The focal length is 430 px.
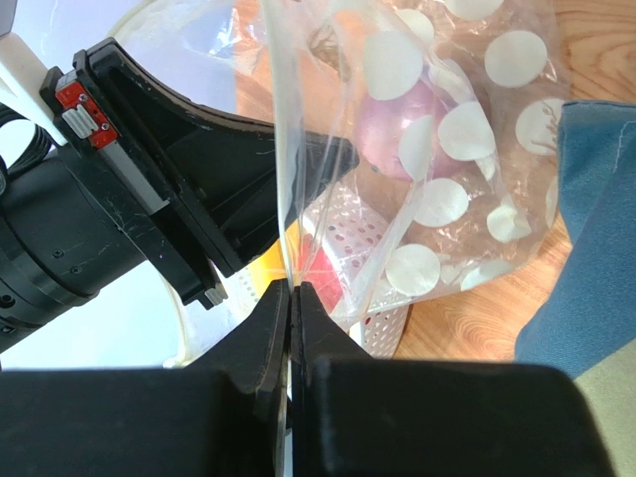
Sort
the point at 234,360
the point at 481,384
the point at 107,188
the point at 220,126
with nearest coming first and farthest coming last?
the point at 481,384 < the point at 234,360 < the point at 107,188 < the point at 220,126

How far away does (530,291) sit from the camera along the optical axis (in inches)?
11.27

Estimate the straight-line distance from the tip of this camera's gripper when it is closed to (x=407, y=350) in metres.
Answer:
0.295

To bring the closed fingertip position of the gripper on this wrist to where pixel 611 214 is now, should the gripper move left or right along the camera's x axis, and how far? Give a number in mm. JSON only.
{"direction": "right", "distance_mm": 115}

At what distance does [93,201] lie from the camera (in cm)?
14.7

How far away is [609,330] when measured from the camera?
14.8 centimetres

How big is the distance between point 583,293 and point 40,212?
19.5cm

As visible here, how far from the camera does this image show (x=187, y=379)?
0.033 meters

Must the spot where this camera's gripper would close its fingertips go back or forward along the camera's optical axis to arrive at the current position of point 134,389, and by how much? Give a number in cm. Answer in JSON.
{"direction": "back", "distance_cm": 11.7}

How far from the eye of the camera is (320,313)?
10.6 centimetres

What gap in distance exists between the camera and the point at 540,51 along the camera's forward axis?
227mm

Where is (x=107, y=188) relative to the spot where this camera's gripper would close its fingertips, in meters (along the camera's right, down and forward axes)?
(-0.060, -0.033, -0.010)

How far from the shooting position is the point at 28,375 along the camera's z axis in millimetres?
32

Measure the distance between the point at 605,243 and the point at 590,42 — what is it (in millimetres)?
120

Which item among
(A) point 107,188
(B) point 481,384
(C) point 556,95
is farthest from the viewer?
(C) point 556,95

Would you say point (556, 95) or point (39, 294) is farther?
point (556, 95)

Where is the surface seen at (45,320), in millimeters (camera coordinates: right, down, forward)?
(-109, 33, 163)

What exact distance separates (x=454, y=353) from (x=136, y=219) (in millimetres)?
298

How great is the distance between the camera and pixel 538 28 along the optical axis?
0.746ft

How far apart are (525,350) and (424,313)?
209 millimetres

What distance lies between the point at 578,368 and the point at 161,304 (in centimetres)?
69.9

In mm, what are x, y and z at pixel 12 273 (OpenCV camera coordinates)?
(-110, 13, 146)

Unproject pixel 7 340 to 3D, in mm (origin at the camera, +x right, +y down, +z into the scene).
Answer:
(-121, 40, 157)

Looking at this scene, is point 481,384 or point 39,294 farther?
point 39,294

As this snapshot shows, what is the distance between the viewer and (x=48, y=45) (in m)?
0.463

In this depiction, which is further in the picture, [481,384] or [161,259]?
[161,259]

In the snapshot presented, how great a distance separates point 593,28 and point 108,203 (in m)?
0.236
